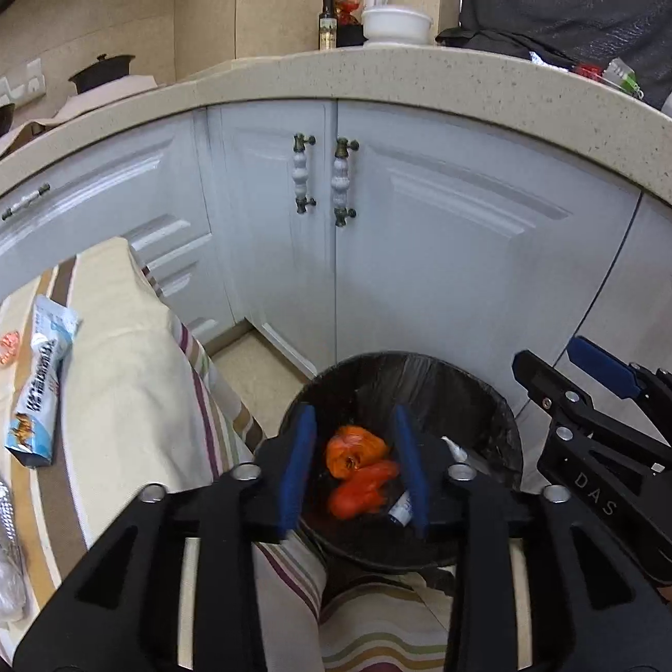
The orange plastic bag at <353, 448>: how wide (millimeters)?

About 73 millimeters.

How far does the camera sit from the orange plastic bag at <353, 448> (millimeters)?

About 383 millimeters.

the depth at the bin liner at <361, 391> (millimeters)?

About 426 millimeters.

